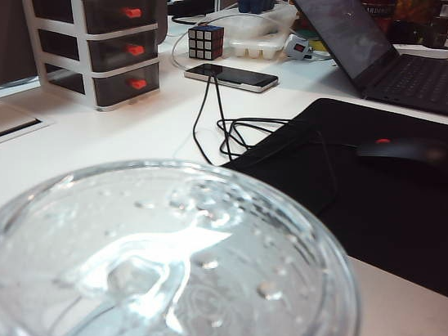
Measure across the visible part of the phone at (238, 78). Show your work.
Physical span: about 16.4 cm
Edge pixels: (189, 69), (274, 85)
Span in the image = sqrt((274 - 189)^2 + (85 - 69)^2) = 86 px
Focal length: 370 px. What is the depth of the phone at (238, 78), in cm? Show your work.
Depth = focal length * physical span / span in the image = 370 * 16.4 / 86 = 70.6 cm
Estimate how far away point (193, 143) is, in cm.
46.6
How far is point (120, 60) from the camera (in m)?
0.533
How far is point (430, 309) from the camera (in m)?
0.233
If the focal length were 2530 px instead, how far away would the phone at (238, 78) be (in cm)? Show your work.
Depth = focal length * physical span / span in the image = 2530 * 16.4 / 86 = 482.5 cm
